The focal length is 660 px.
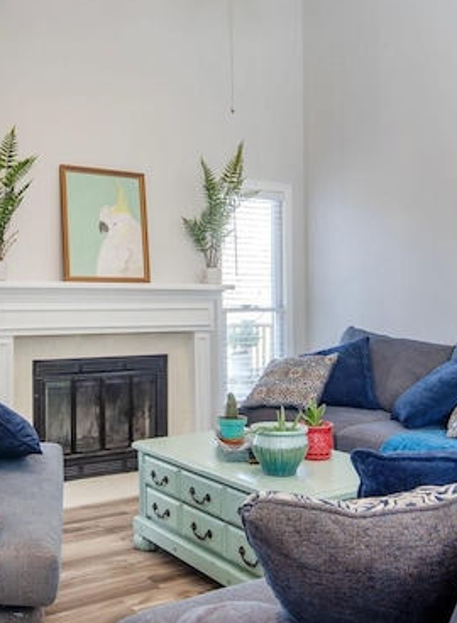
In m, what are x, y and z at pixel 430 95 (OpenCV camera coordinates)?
(1.36, -1.46, 4.83)

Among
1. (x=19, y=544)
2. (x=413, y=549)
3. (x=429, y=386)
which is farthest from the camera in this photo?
(x=429, y=386)

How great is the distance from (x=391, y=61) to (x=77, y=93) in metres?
2.30

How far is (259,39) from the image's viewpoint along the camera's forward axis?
564cm

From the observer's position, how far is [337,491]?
234cm

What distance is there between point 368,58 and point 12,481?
4274mm

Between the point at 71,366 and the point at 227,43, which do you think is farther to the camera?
the point at 227,43

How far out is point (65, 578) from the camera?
2711mm

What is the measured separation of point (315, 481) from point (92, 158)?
3060mm

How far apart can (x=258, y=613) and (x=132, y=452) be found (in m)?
3.74

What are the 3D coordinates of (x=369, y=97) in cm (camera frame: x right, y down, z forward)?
(104, -161, 528)

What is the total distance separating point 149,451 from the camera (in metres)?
3.00

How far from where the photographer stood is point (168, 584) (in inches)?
105

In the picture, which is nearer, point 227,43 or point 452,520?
point 452,520

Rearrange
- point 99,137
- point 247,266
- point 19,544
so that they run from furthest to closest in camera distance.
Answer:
point 247,266 → point 99,137 → point 19,544

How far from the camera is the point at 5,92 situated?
4.31 metres

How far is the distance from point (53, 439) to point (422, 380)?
2.42 m

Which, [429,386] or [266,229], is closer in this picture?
[429,386]

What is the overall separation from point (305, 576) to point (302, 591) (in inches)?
1.4

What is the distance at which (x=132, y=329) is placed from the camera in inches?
185

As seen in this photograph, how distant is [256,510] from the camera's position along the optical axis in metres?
0.92

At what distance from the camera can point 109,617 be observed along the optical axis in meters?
2.35

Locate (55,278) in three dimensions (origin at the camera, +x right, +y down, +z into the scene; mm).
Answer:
(-1210, -217, 4474)
